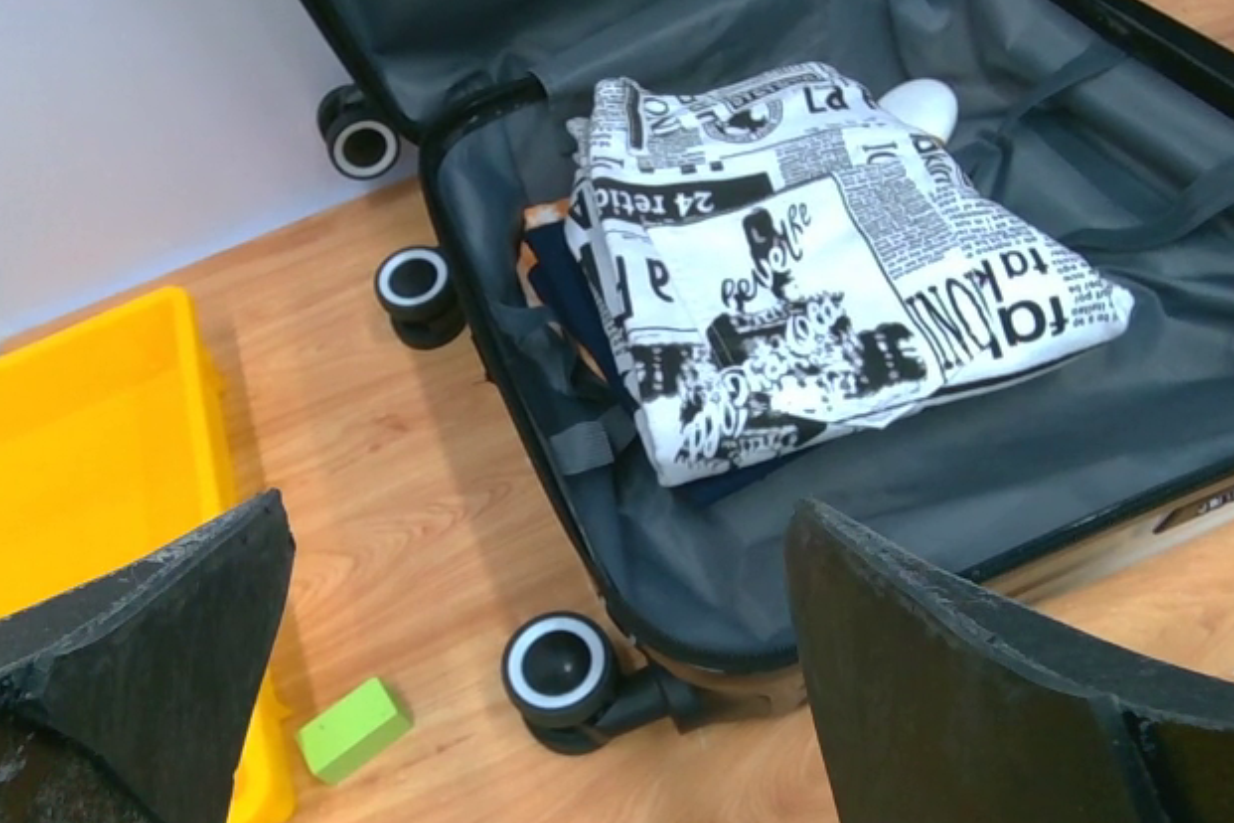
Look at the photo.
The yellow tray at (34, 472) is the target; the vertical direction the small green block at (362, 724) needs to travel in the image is up.
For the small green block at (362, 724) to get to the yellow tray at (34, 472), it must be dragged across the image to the left.
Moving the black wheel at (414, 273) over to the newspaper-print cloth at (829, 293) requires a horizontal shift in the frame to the right.
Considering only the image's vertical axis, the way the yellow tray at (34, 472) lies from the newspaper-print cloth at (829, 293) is down.
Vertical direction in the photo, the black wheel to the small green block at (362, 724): down.
